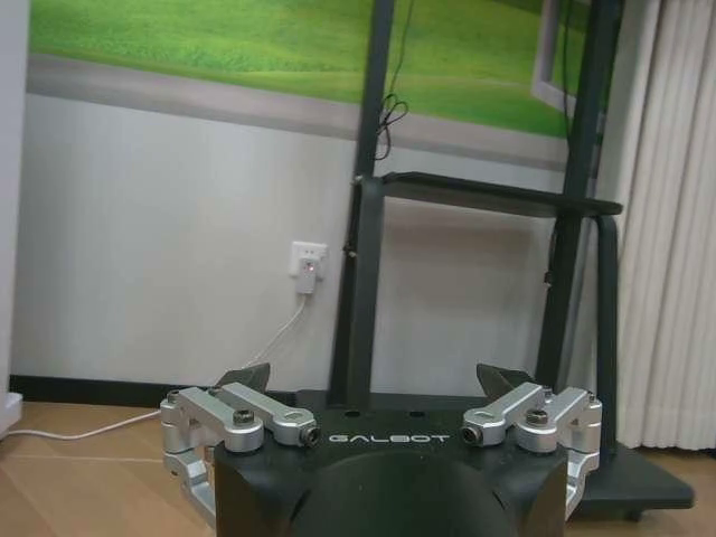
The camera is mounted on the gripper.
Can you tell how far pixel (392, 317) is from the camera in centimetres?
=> around 113.2 cm
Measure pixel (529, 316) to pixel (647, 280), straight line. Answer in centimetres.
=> around 28.7 cm
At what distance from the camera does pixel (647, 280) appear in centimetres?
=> around 105.4 cm
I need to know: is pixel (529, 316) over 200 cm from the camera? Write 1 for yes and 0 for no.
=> 0
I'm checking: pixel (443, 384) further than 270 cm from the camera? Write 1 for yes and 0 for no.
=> 0
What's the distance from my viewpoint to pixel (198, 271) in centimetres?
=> around 104.4 cm
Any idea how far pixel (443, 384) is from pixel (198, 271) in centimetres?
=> around 69.2 cm
